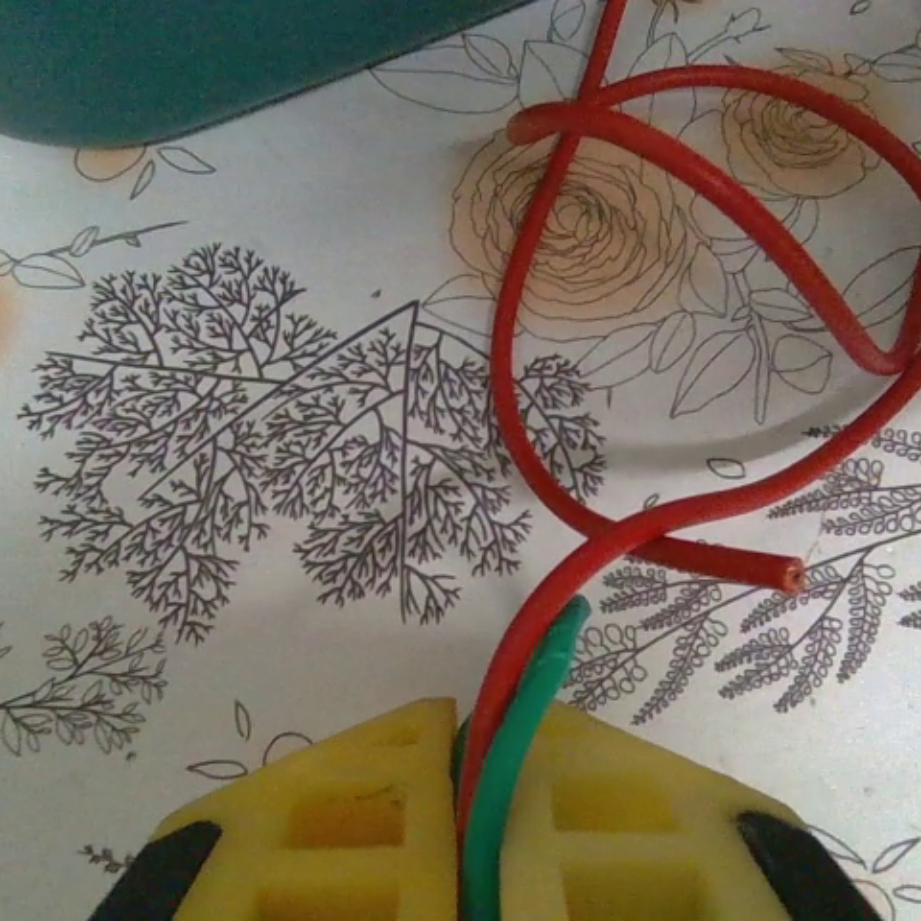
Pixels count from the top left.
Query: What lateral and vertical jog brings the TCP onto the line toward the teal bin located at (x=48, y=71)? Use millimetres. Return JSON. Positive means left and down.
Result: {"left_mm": 58, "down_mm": -76}
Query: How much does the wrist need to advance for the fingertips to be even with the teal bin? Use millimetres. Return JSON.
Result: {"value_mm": 43}
